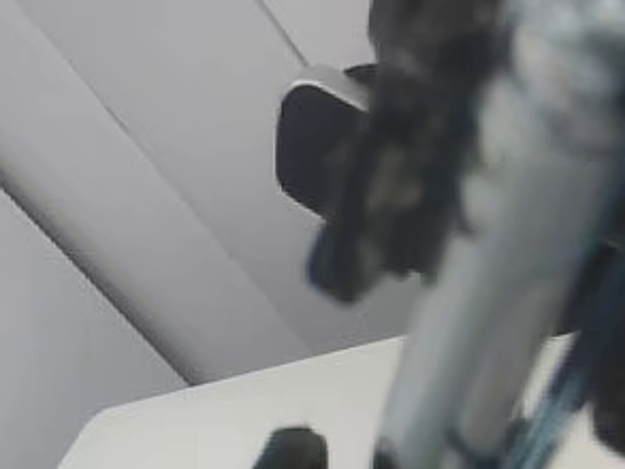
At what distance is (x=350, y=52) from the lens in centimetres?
108.3

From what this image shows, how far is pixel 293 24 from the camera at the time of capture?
109.4cm

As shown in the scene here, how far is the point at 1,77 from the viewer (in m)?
1.349

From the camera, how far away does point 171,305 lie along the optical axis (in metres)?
1.535

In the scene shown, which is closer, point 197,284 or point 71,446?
point 71,446

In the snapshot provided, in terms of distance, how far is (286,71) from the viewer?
1137 millimetres

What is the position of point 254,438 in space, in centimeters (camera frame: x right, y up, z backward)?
(-5.9, -20.9, -108.3)

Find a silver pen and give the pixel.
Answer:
(540, 180)

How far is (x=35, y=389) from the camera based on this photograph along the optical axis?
141.9 centimetres

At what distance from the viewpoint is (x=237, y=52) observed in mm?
1151

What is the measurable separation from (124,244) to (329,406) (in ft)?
1.786

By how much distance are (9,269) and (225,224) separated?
0.303 meters

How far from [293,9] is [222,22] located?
9.3 centimetres

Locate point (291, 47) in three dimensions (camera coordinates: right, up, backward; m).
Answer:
(-0.022, 0.199, -1.116)

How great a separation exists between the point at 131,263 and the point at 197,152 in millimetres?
274

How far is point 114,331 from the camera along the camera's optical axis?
154.4 centimetres
